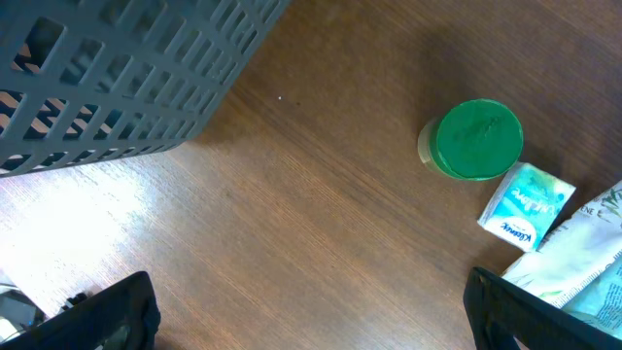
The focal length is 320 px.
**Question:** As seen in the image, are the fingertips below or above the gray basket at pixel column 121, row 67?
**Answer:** below

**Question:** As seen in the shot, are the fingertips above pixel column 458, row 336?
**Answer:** yes

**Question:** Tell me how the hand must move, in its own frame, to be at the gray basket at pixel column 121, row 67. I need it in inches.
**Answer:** 4.4 in to the left, 1.9 in up, 4.9 in forward

